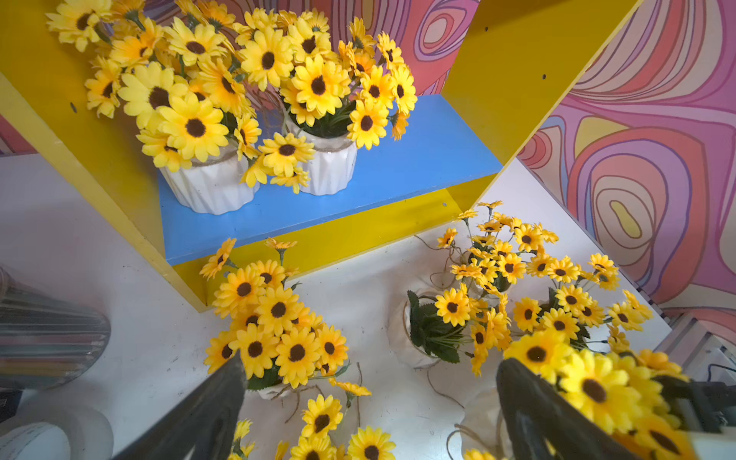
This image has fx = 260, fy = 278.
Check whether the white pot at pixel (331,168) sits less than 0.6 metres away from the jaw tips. yep
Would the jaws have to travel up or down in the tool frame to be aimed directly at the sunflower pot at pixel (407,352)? down
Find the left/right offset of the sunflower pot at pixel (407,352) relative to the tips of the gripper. right: 0.052 metres
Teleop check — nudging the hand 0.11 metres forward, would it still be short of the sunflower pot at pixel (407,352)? yep
